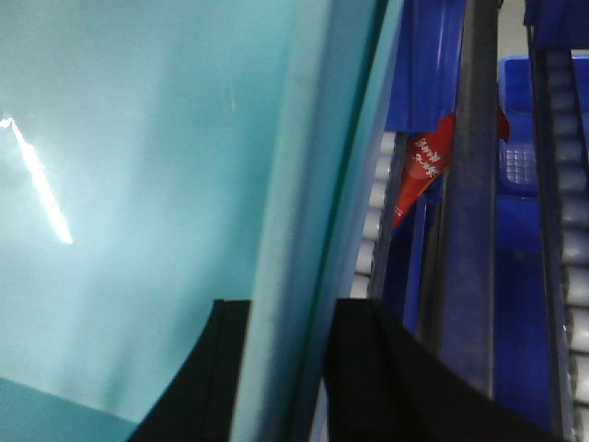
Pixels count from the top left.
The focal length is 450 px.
From where the picture was taken, the spot at pixel column 466, row 251 is about 13.3 in away.
The z-distance from the camera to the spot at pixel column 587, row 234 is 14.6 in.
The camera is separated from the spot at pixel column 75, row 369 by 8.1 in.
From where the picture was taken, the spot at pixel column 145, row 404 is about 7.8 in away.
The distance between the lens and the spot at pixel column 346, row 28 is 3.5 in.
